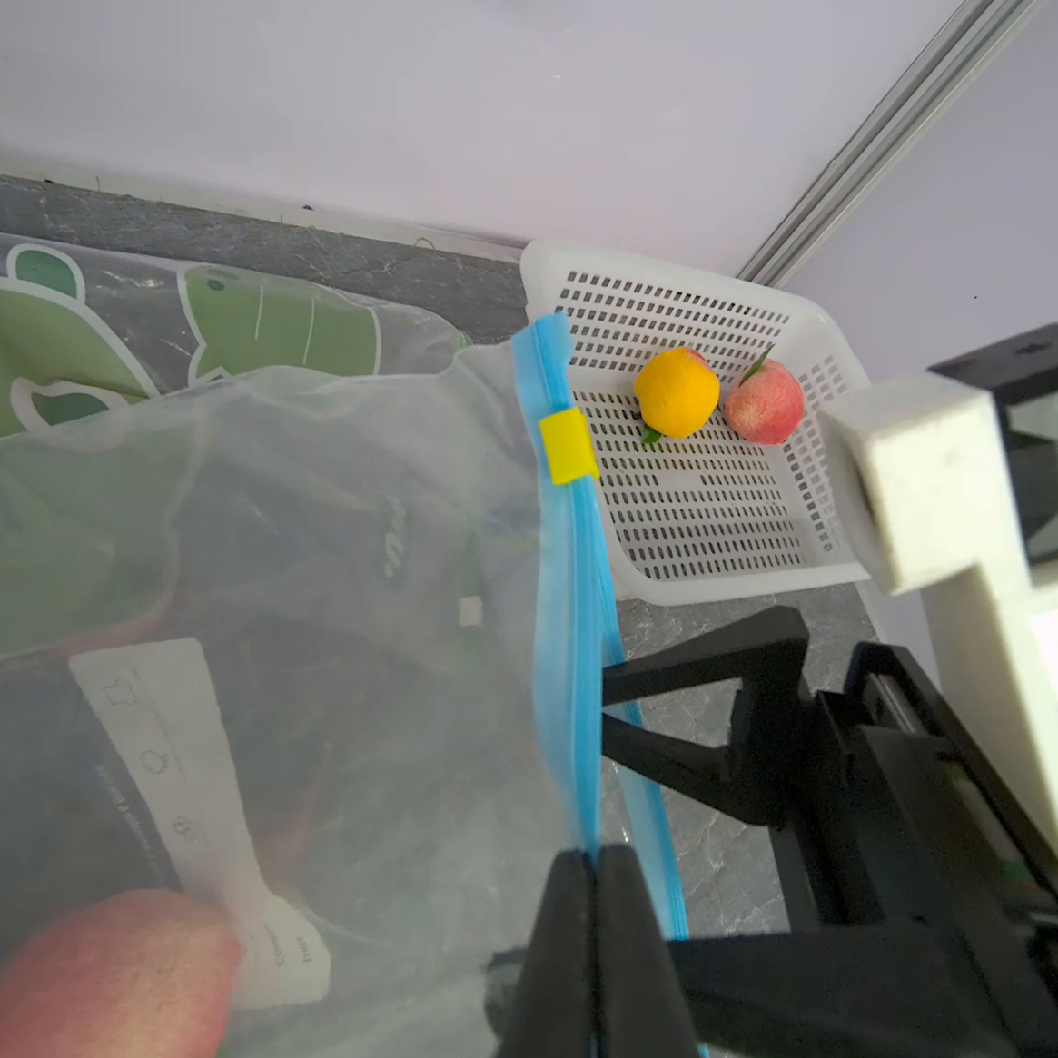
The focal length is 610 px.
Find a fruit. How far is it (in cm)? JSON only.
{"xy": [676, 383], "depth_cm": 51.1}
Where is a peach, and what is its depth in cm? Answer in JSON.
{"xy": [766, 402], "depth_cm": 56.5}
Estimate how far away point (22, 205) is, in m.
0.378
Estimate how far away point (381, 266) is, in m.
0.499
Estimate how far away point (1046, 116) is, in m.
0.514
